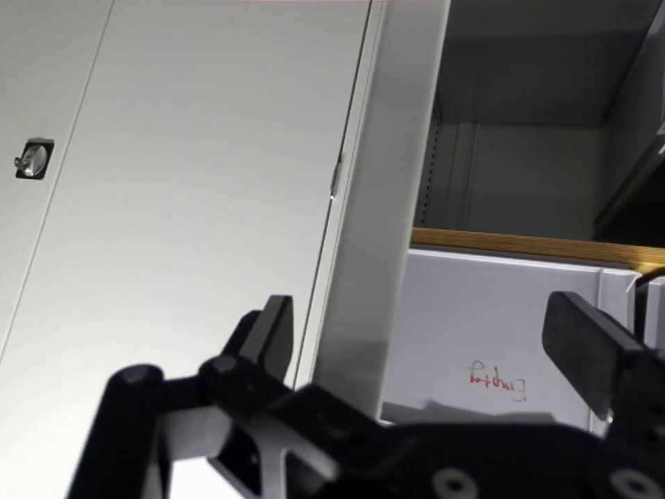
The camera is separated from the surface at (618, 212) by 104 cm.
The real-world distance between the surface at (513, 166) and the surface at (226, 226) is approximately 89 cm.
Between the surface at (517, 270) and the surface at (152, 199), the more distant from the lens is the surface at (152, 199).
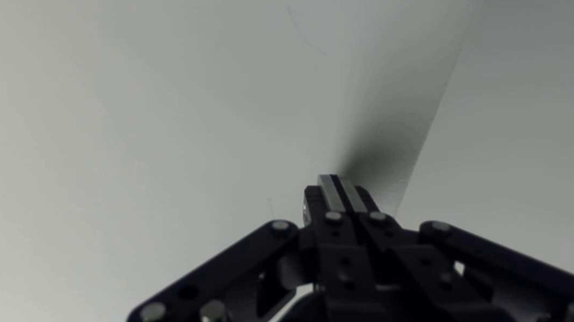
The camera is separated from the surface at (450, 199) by 64 cm.
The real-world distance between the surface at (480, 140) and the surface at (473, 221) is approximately 14 cm.
